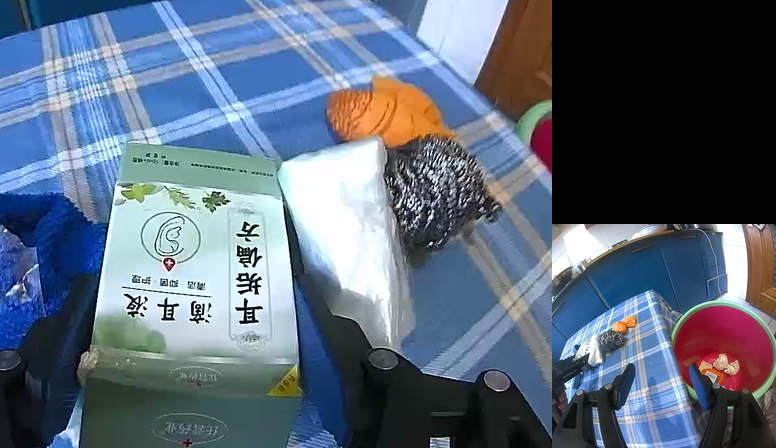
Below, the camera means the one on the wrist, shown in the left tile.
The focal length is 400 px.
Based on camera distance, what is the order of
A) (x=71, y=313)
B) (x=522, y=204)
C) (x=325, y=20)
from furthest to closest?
1. (x=325, y=20)
2. (x=522, y=204)
3. (x=71, y=313)

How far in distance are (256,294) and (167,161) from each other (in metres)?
0.054

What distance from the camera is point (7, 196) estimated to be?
12.1 centimetres

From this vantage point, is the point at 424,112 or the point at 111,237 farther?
the point at 424,112

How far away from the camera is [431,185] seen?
0.135 metres

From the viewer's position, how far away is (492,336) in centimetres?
14.6

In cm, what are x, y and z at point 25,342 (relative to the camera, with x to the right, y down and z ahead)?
(-5.4, 2.9, 7.5)

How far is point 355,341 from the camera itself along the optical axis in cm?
9.3

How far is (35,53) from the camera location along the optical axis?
0.210 meters

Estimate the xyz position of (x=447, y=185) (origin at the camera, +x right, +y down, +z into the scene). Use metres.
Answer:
(0.064, -0.013, 0.138)

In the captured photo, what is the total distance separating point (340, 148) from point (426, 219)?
0.040 m

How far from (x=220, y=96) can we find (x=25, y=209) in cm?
12.0

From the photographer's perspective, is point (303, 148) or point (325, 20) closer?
point (303, 148)

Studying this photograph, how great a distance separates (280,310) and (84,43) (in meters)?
0.219

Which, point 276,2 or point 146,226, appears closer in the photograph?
point 146,226

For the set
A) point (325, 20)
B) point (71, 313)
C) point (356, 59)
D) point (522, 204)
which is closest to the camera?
point (71, 313)

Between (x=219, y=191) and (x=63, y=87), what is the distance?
0.139 m

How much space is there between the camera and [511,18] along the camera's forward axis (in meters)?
0.962

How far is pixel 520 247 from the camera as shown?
172 mm

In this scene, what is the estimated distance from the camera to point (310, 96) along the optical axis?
212 mm

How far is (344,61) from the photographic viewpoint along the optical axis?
237 millimetres

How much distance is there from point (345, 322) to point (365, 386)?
0.023m

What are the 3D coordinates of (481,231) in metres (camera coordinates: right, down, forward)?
(0.099, 0.006, 0.174)
